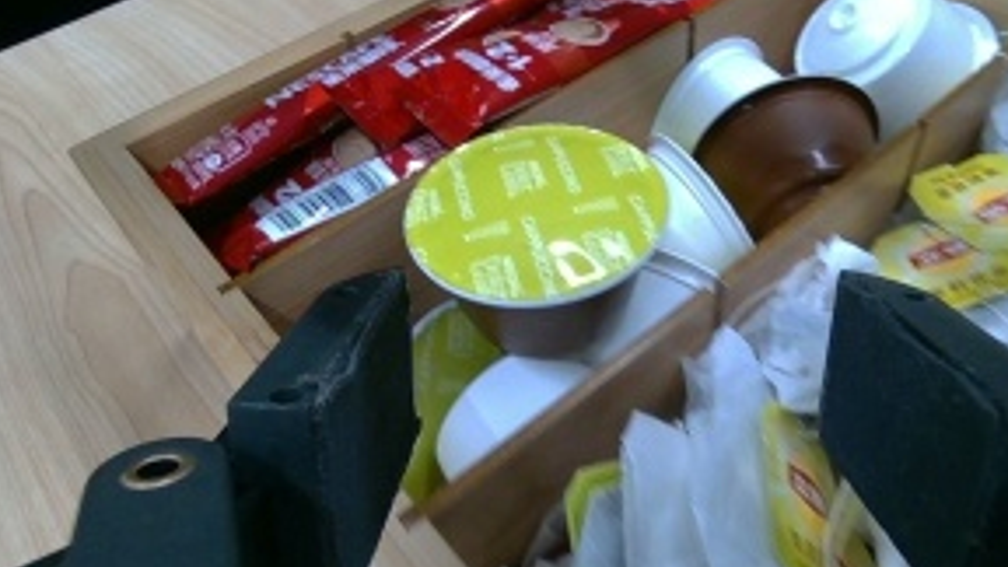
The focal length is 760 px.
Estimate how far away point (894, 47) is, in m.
0.195
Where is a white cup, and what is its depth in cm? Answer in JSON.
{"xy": [890, 40], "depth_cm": 19.4}
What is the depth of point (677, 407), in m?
0.153
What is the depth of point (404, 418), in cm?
9.2
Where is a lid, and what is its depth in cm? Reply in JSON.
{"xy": [537, 211], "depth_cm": 15.0}
